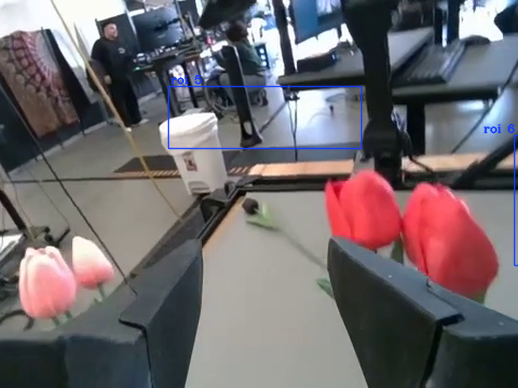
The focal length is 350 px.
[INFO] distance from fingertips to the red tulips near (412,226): 10.7 centimetres
